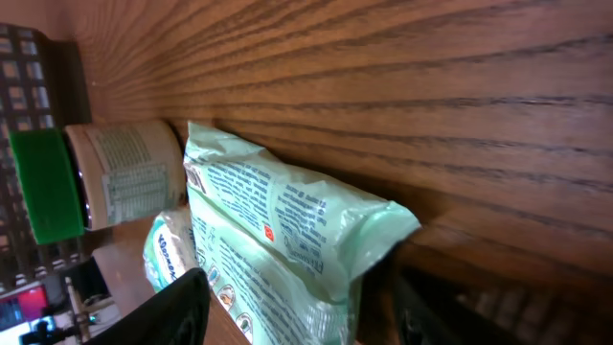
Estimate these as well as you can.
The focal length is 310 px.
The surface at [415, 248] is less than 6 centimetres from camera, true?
No

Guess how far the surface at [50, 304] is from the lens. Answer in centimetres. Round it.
254 centimetres

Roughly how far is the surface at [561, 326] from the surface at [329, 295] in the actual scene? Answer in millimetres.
54 millimetres

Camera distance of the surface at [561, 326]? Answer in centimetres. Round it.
7 centimetres

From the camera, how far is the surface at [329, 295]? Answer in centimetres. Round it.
9 centimetres

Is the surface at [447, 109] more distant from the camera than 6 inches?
No

